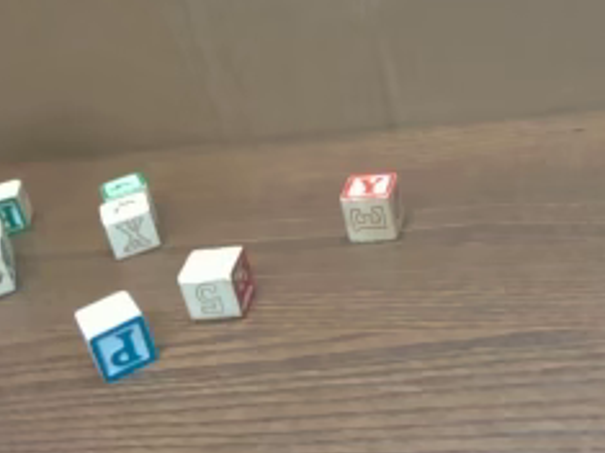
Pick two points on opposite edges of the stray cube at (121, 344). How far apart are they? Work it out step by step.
Actual span ≈ 4.0 cm
Endpoints: (101, 299), (132, 370)
Span in pixels = sqrt((132 - 101)^2 + (370 - 299)^2) = 77 px
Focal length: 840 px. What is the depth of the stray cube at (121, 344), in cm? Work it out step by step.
Distance from the camera = focal length * actual span / span in pixels = 840 * 4.0 / 77 = 43.6 cm
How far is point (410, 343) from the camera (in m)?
0.409
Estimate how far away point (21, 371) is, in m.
0.456
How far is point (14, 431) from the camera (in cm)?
41.2
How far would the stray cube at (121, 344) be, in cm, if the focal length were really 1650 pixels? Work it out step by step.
Distance from the camera = focal length * actual span / span in pixels = 1650 * 4.0 / 77 = 85.7 cm
